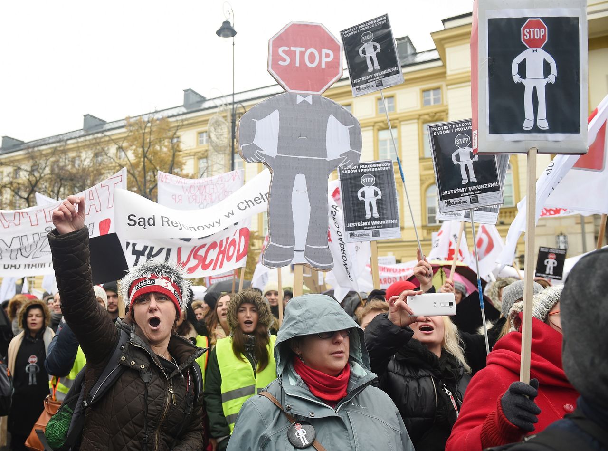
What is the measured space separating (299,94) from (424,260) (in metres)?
1.83

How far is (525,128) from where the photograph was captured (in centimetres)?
247

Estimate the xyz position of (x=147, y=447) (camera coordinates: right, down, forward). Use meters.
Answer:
(-0.77, 1.10, 2.64)

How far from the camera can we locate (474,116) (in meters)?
2.53

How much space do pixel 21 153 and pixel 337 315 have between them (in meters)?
52.9

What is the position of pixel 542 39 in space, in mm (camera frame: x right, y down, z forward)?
(1141, -887, 2551)

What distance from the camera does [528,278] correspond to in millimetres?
2135

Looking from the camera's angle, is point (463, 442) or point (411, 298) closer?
point (463, 442)

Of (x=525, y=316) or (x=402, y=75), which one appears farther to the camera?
(x=402, y=75)

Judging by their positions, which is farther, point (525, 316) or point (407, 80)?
point (407, 80)

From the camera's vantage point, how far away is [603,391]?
1059mm

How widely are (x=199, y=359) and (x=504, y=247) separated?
487cm

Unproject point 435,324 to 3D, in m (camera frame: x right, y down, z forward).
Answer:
(0.78, 0.59, 3.17)

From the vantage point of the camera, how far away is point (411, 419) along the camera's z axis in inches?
112

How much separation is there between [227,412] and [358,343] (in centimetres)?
150

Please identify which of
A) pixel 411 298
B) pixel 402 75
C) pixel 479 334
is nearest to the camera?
pixel 411 298

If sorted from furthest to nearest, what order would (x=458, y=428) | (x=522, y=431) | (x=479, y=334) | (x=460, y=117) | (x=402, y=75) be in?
(x=460, y=117) > (x=402, y=75) > (x=479, y=334) > (x=458, y=428) > (x=522, y=431)

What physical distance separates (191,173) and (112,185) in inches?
1290

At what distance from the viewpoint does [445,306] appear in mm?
2803

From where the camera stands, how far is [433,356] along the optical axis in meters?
3.01

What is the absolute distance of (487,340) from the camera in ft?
10.2

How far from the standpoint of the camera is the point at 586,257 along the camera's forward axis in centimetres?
118

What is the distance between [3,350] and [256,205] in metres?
3.51
